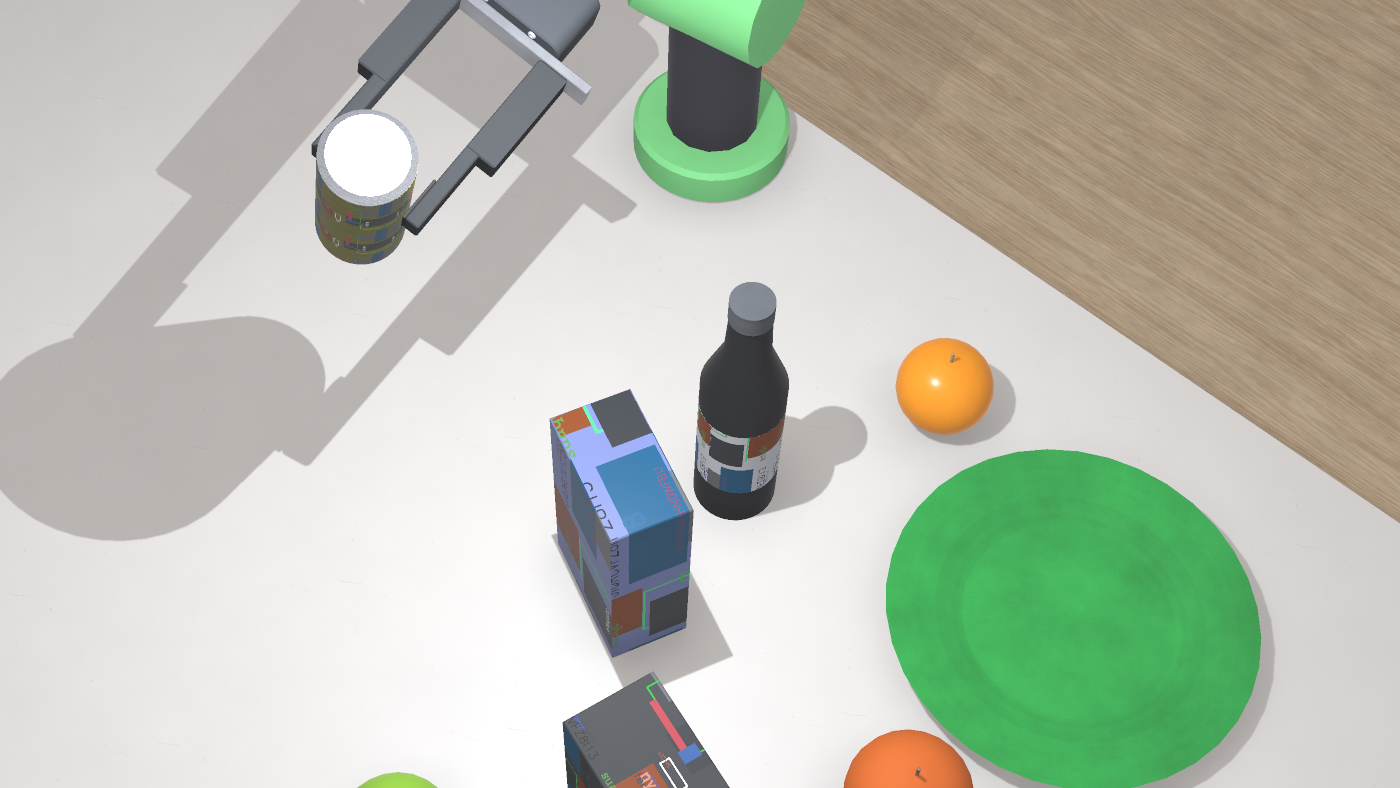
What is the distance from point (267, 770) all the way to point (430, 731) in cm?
10.9

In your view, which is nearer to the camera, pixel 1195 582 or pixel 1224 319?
pixel 1195 582

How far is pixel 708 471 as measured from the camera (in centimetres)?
125.9

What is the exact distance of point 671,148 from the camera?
1.443 meters

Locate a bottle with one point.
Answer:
(741, 410)

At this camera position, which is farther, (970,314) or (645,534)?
(970,314)

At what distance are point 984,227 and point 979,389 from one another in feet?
3.671

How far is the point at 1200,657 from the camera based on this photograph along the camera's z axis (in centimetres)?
124.5

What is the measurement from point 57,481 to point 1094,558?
0.751 meters

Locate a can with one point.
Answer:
[364,185]

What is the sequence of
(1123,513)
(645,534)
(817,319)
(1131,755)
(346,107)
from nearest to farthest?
(346,107), (645,534), (1131,755), (1123,513), (817,319)

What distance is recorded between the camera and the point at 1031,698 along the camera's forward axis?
1.230 m

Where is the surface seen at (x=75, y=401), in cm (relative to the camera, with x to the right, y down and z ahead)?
(-46.5, 0.6, 133.6)

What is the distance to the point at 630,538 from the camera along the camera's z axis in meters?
1.103

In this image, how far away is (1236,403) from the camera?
2248 millimetres

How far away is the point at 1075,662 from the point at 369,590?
0.495 meters

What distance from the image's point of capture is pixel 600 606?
1210 millimetres

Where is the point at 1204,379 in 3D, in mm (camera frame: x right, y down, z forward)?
(637, -18, 2266)

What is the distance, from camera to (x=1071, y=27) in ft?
8.494
